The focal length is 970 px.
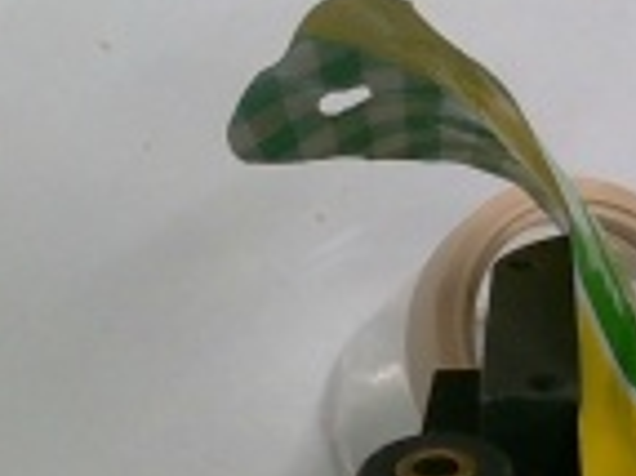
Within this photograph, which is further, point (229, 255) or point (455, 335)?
point (229, 255)

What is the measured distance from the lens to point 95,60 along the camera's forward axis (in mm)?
300

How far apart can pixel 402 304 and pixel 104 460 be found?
9.4 cm

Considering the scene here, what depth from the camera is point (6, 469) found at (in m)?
0.255

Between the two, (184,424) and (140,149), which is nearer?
(184,424)

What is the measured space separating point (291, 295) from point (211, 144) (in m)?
0.051

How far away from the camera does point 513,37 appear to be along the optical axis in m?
0.342

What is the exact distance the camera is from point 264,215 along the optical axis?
295 mm

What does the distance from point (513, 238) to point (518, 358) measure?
5.14 inches

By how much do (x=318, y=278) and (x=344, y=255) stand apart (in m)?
0.011

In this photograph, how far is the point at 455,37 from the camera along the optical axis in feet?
1.102

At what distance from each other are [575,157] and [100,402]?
175 millimetres

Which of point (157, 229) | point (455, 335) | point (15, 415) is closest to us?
point (455, 335)

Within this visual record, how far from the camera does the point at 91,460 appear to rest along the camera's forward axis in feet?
0.851

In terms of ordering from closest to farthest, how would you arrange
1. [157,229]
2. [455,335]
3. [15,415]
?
[455,335] → [15,415] → [157,229]

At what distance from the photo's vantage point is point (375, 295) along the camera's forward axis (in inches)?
11.57

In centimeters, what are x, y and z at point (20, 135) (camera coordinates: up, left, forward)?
(2.7, 7.8, 28.7)

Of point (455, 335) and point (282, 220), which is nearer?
point (455, 335)

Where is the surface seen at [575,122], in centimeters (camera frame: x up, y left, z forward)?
(4.2, -9.2, 33.6)

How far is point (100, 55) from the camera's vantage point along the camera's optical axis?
11.85 inches

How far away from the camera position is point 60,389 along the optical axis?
0.264 metres

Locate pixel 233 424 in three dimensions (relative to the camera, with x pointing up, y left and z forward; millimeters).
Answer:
(-51, 22, 270)
